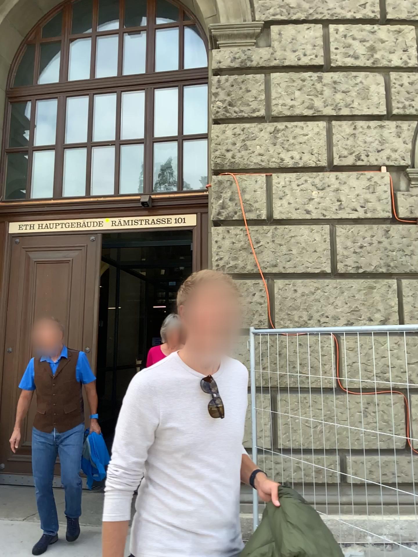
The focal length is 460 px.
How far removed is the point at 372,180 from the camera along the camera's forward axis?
4.33 metres

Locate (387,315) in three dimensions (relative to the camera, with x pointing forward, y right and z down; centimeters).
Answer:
(412, 158, 34)

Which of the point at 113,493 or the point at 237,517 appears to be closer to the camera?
the point at 113,493

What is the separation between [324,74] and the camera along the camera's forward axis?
4492 millimetres

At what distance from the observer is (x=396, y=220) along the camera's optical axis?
4.27 m

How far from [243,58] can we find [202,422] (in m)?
4.03

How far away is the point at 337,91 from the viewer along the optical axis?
447cm

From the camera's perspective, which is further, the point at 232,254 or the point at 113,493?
the point at 232,254

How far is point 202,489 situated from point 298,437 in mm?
2707

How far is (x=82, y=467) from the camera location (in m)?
3.74

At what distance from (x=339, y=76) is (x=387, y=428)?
3.29m

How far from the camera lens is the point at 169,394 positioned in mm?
1518

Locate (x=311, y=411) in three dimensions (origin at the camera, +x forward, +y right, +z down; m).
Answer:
(3.99, 0.87, 1.16)

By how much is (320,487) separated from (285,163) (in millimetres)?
2899

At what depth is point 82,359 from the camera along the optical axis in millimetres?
3816

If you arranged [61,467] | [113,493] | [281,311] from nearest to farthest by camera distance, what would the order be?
[113,493] → [61,467] → [281,311]

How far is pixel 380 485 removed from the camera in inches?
154

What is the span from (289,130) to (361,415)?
2682 mm

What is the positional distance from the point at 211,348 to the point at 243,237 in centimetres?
277

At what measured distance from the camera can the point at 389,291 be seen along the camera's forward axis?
163 inches

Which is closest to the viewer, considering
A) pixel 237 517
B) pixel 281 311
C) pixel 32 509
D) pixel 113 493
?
pixel 113 493

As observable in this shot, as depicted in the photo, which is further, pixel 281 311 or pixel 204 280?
pixel 281 311

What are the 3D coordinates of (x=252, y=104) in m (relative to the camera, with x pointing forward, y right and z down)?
(4.48, 0.41, -1.67)
